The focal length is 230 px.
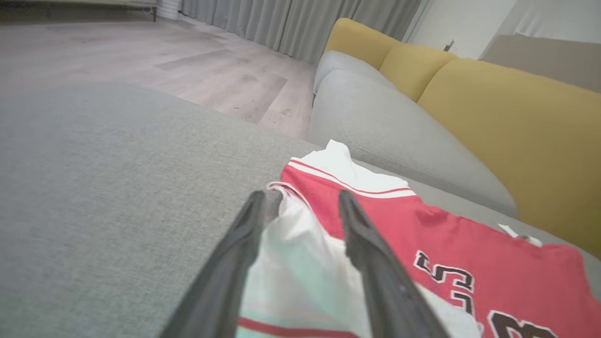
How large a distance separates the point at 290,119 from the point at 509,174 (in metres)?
1.044

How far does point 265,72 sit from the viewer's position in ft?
6.671

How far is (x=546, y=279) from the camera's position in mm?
253

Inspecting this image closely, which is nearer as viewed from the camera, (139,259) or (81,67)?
(139,259)

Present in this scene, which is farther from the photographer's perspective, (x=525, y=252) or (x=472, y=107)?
(x=472, y=107)

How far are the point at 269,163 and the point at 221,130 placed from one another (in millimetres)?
83

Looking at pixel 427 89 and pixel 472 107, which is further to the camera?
pixel 427 89

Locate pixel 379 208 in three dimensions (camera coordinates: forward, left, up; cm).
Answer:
(24.3, -8.3, -3.1)

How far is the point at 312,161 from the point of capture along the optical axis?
10.72 inches

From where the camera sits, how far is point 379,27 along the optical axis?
9.600ft

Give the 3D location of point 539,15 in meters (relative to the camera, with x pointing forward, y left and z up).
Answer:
(1.254, -1.419, 0.980)

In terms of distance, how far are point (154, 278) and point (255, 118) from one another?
1160mm

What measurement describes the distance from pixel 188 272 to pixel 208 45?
2510 mm

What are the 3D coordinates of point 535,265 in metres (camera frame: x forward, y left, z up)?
(0.271, -0.292, -0.106)

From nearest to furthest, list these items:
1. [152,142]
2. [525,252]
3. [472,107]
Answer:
[152,142] → [525,252] → [472,107]

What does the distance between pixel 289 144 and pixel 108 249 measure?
0.232 meters

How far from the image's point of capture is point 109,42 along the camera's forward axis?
136.2 cm

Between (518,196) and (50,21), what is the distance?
256.1 cm

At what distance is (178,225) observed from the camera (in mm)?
163

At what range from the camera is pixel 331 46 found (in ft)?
7.971

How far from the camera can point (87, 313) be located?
4.33 inches

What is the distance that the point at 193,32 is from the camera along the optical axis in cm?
237.6

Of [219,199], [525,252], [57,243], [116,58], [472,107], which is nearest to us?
[57,243]
